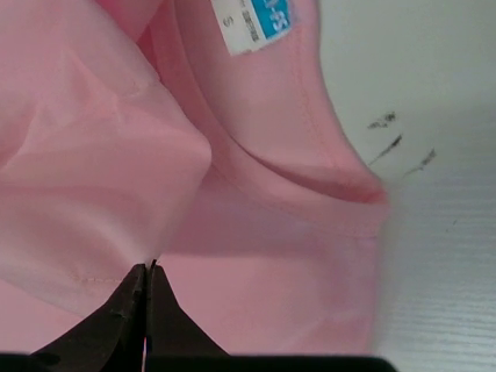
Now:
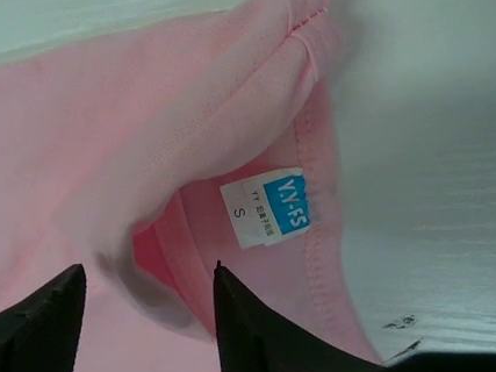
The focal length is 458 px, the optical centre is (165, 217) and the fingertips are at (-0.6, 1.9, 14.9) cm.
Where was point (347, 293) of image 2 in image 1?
[326, 92]
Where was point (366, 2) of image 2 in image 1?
out of view
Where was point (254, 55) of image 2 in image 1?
out of view
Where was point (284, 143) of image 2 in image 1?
out of view
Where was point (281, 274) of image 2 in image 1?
[266, 77]
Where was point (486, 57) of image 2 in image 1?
out of view
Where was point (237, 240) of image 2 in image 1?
[226, 47]
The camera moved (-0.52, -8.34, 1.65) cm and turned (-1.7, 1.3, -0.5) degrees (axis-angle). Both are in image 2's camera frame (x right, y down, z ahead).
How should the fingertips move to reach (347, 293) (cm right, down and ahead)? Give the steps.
Same point in image 1: (326, 92)
Lens distortion: small
Corrected for the turn = (326, 92) rotated by (1.7, -1.3, 0.5) degrees = (317, 80)
Disparity in y = 80 - 293 = -213 px
Pixels from centre = 80 - 217 = -137 px
Depth = (focal length * move down - pixels from centre * move ahead) / disparity = (458 * (-8.34) - (-137) * 1.65) / (-213) = (-3819.72 - (-226.05)) / (-213) = -3593.67 / (-213) = 16.9 cm
Right of the camera = (x - centre x) * depth / focal length = (347 - 165) * 16.9 / 458 = 6.7 cm
Down from the camera = (y - centre y) * depth / focal length = (293 - 217) * 16.9 / 458 = 2.8 cm
Offset = (right, down, depth) - fingertips = (6.7, 2.8, 16.9) - (-0.6, 1.9, 14.9) = (7.3, 0.9, 2.0) cm
If I closed now, would that point be between the fingertips? no
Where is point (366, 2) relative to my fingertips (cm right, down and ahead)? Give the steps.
Same point in image 1: out of view, so can't triangulate
Estimated depth ~ 14.1 cm
Right of the camera = (x - centre x) * depth / focal length = (366 - 165) * 14.1 / 458 = 6.2 cm
Down from the camera = (y - centre y) * depth / focal length = (2 - 217) * 14.1 / 458 = -6.6 cm
Offset = (right, down, depth) - fingertips = (6.2, -6.6, 14.1) - (-0.6, 1.9, 14.9) = (6.8, -8.5, -0.8) cm
If I closed now, would that point be between the fingertips? no
